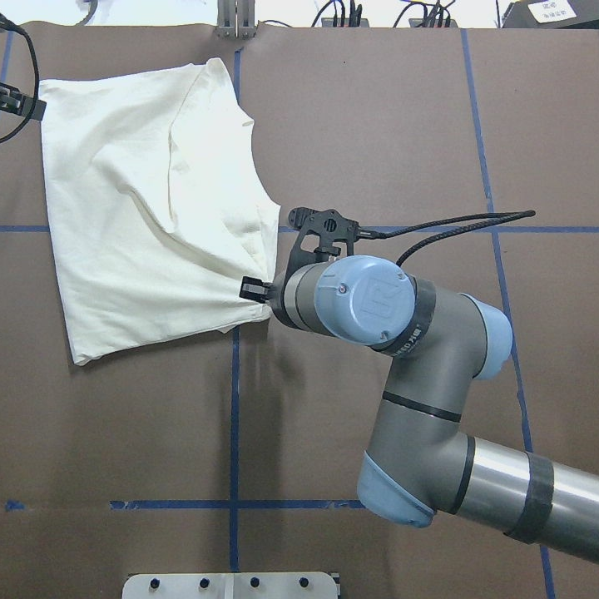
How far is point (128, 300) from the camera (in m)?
0.83
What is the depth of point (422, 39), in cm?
103.4
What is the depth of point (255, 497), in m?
0.76
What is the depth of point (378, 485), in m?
0.54
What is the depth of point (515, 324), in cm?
85.0
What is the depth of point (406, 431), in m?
0.53
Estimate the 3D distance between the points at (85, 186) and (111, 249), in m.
0.12
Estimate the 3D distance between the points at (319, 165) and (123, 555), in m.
0.64
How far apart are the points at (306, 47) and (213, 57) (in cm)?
16.7
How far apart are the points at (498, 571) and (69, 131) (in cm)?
88.4
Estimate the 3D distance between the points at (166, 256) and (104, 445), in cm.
28.0
